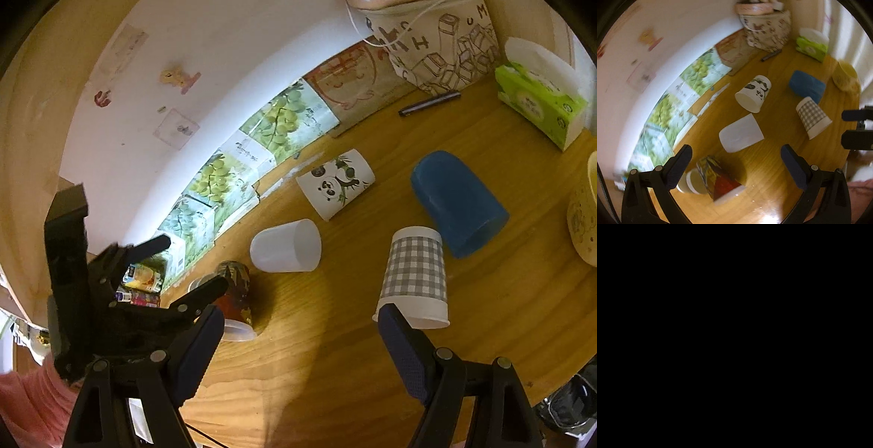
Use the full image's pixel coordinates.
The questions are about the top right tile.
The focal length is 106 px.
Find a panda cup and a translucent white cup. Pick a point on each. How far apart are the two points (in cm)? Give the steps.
Panda cup: pixel (754, 94), depth ≈ 23.5 cm
Translucent white cup: pixel (741, 136), depth ≈ 22.2 cm
Difference in the image plane ≈ 9.8 cm
Depth difference = 23.5 − 22.2 = 1.3 cm
Straight-line distance = √(difference in the image plane² + depth difference²) = √(9.8² + 1.3²) = 9.9 cm
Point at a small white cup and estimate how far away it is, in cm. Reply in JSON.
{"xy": [691, 183], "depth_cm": 19.0}
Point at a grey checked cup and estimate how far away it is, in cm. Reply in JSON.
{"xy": [813, 117], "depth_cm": 18.3}
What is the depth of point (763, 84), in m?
0.251
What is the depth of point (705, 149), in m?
0.285
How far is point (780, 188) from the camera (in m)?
0.195
